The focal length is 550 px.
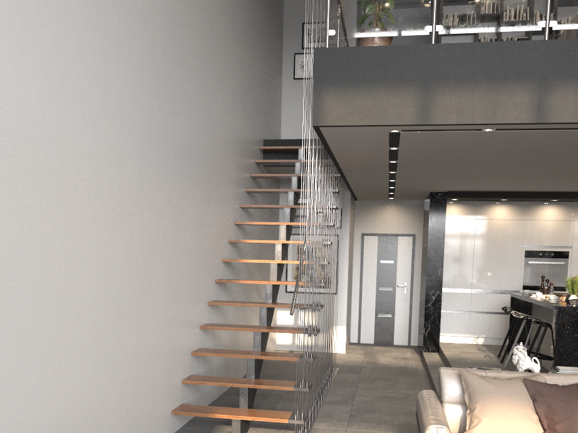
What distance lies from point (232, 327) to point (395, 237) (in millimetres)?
5432

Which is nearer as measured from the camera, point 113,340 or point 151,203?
point 113,340

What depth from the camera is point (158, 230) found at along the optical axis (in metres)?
4.44

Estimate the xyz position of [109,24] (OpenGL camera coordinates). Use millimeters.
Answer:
(-1150, 1208, -3786)

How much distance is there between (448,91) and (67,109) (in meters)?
2.74

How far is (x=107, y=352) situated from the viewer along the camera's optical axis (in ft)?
11.7

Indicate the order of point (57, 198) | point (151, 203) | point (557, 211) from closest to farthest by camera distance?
point (57, 198)
point (151, 203)
point (557, 211)

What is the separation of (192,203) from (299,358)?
175 cm

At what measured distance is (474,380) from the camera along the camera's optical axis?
143 inches

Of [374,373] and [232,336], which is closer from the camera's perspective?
[232,336]

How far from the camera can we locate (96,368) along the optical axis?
3.44 metres

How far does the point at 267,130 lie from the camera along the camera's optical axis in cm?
839

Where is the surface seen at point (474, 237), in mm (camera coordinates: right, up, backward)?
(2973, -336, -8818)

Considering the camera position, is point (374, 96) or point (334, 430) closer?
point (374, 96)

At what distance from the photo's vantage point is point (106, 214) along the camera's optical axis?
3.64 metres

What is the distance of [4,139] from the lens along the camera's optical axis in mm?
2724

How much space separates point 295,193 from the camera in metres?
7.14

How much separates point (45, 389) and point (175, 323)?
1.86 m

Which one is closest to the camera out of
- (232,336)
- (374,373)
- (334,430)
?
(334,430)

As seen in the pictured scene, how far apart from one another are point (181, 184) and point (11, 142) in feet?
7.33

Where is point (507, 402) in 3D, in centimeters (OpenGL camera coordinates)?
(144, -121, -344)

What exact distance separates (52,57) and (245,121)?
4042 mm

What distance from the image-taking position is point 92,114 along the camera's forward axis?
3.53m
